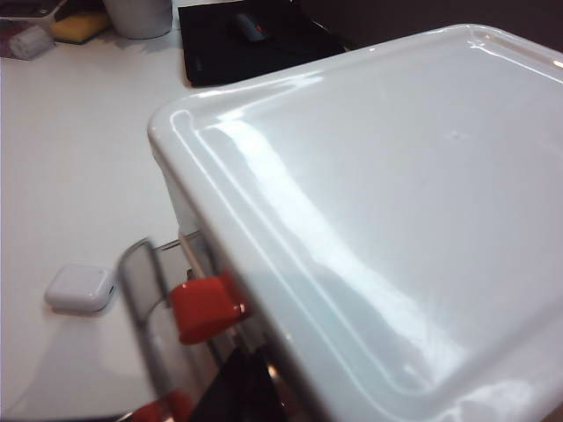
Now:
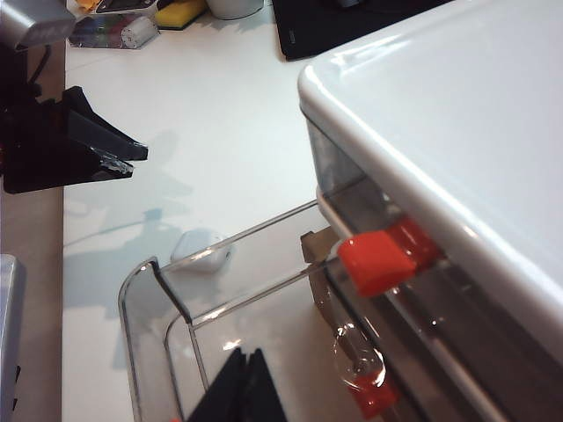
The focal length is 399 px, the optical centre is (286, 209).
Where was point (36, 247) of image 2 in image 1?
out of view
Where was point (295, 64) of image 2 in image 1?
[200, 91]
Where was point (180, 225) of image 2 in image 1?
[60, 257]
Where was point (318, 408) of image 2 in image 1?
out of view
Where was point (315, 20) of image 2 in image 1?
[222, 50]
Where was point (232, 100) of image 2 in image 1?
[131, 123]
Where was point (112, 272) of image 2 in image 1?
out of view
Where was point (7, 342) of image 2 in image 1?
out of view
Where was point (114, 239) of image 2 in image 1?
out of view
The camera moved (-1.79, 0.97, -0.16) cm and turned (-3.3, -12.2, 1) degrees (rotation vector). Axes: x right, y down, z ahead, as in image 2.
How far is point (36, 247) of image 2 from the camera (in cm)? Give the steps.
Same point in image 1: out of view, so can't triangulate
Depth ≈ 47.3 cm
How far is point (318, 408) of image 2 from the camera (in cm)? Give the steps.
Same point in image 1: out of view, so can't triangulate
Depth ≈ 29.3 cm
